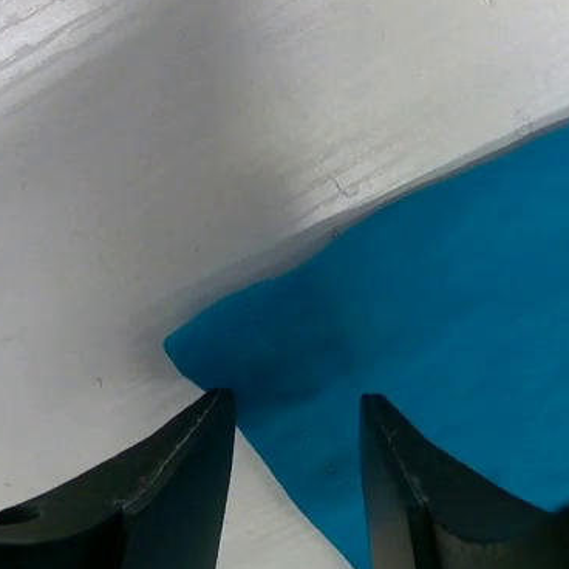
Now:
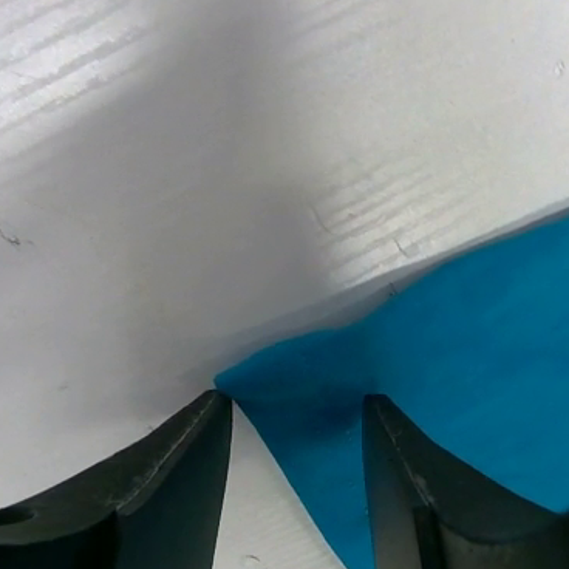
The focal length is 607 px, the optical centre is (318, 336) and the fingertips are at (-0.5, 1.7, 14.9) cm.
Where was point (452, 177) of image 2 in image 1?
[389, 114]
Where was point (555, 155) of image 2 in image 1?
[491, 89]
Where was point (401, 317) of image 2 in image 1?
[344, 261]
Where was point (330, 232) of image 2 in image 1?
[269, 174]
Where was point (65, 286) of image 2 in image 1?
[0, 235]
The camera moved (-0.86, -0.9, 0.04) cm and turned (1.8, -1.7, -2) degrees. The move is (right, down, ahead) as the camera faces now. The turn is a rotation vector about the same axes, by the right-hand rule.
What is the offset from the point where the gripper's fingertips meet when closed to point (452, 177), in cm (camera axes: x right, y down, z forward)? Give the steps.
Same point in image 1: (389, 114)
Lens distortion: small
Without the rotation = (389, 114) rotated by (-1.8, 1.7, 2) degrees = (414, 137)
Shift in y = 137 - 177 = -40 px
Pixels from centre = 137 - 336 = -199 px
Depth = (focal length · move down - pixels from centre · move ahead) / shift = (607 · (-0.9) - (-199) · 0.04) / (-40) = (-546.3 - (-7.96)) / (-40) = -538.34 / (-40) = 13.5 cm
Right of the camera = (x - centre x) · depth / focal length = (452 - 318) · 13.5 / 607 = 3.0 cm
Down from the camera = (y - centre y) · depth / focal length = (177 - 336) · 13.5 / 607 = -3.5 cm
Offset = (right, down, depth) - fingertips = (3.0, -3.5, 13.5) - (-0.5, 1.7, 14.9) = (3.5, -5.2, -1.4) cm
Would the fingertips close on that exact spot? no
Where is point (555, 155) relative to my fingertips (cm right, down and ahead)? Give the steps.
Same point in image 1: (491, 89)
Lens distortion: small
Without the rotation = (491, 89) rotated by (-1.8, 1.7, 2) degrees = (517, 115)
Shift in y = 115 - 155 = -40 px
Pixels from centre = 115 - 336 = -221 px
Depth = (focal length · move down - pixels from centre · move ahead) / shift = (607 · (-0.9) - (-221) · 0.04) / (-40) = (-546.3 - (-8.84)) / (-40) = -537.46 / (-40) = 13.4 cm
Right of the camera = (x - centre x) · depth / focal length = (555 - 318) · 13.4 / 607 = 5.2 cm
Down from the camera = (y - centre y) · depth / focal length = (155 - 336) · 13.4 / 607 = -4.0 cm
Offset = (right, down, depth) - fingertips = (5.2, -4.0, 13.4) - (-0.5, 1.7, 14.9) = (5.7, -5.7, -1.5) cm
Would the fingertips close on that exact spot? no
